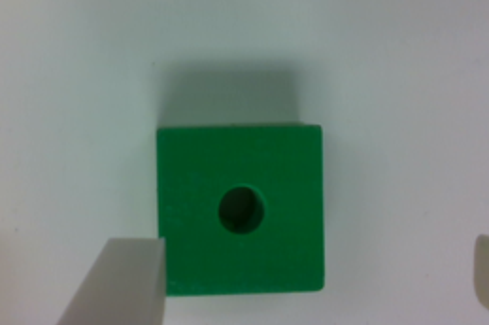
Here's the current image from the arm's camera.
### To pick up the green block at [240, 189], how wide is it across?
5.5 centimetres

